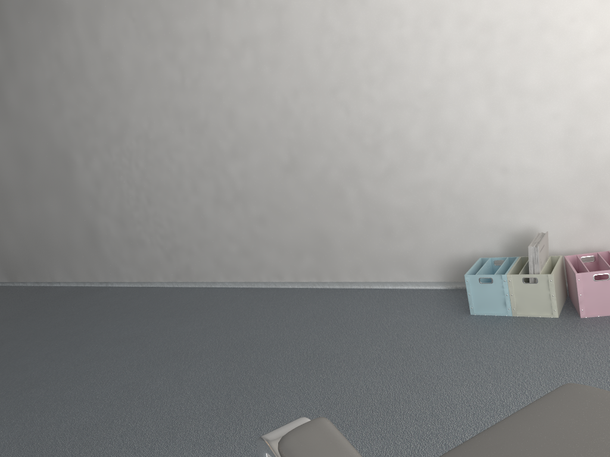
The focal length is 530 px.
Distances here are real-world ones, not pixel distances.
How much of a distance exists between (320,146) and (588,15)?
1.43 m

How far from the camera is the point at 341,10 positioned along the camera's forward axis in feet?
8.94

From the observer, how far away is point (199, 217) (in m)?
3.75

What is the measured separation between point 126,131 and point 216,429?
2.67 meters

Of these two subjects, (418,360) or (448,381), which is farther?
(418,360)

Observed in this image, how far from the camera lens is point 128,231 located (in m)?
4.25

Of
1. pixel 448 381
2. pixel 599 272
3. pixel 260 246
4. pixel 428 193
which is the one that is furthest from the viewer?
pixel 260 246

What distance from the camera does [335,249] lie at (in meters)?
3.17

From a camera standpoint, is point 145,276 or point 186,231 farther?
point 145,276

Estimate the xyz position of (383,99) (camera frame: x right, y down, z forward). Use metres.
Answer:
(0.41, -0.67, 2.73)

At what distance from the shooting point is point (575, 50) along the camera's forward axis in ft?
7.22

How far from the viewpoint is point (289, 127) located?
3.10 metres

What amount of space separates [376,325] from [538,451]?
1.88m

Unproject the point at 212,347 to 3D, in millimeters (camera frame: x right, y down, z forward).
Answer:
(-471, 611, 2701)

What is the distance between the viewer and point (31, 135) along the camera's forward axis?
4.64 m

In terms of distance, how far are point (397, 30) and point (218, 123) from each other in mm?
1327

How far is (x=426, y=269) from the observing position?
2.87 m

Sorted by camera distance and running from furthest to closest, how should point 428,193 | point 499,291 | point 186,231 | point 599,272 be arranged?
1. point 186,231
2. point 428,193
3. point 499,291
4. point 599,272

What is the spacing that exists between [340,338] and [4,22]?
3.97 m

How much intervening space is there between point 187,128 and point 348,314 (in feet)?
5.67

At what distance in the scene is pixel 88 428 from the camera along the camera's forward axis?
214 centimetres

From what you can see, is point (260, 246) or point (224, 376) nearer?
point (224, 376)

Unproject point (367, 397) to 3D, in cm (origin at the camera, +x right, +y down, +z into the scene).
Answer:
(23, 61, 192)
